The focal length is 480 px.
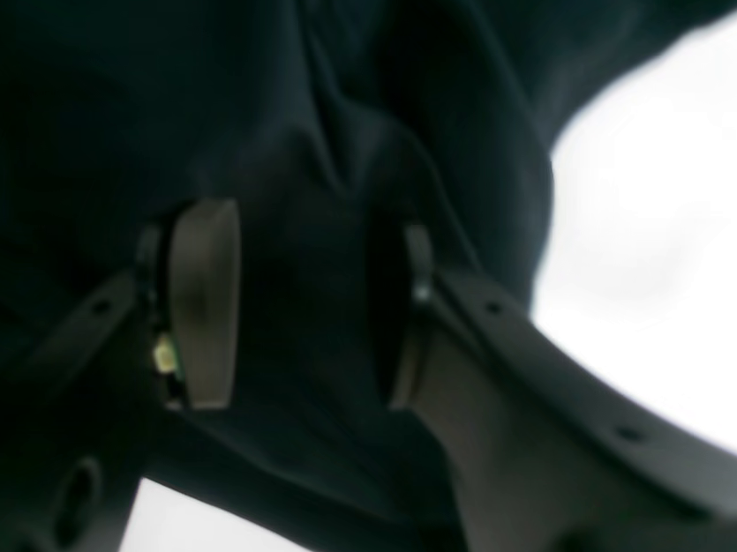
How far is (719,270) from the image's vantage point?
20.5cm

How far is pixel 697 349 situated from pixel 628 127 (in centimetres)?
8.9

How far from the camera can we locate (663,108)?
196 mm

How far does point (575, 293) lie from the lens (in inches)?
7.80

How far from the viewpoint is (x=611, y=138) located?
19.5 cm

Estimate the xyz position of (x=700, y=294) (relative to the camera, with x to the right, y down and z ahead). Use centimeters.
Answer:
(12.6, 0.7, 20.5)

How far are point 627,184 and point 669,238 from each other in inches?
1.06

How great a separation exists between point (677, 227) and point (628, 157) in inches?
1.31

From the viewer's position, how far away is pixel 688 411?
0.206 meters

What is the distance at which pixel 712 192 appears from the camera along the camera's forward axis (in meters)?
0.203

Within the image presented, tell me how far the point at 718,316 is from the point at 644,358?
0.104 ft

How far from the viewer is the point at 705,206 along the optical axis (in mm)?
203

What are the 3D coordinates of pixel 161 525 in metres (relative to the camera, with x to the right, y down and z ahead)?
(-0.080, 0.097, 0.180)

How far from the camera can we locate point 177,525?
0.594 feet

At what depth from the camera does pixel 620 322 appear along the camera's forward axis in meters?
0.202

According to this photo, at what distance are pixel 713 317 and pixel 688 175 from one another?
0.055m

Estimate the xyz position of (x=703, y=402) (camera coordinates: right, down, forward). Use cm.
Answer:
(12.6, 4.8, 20.5)
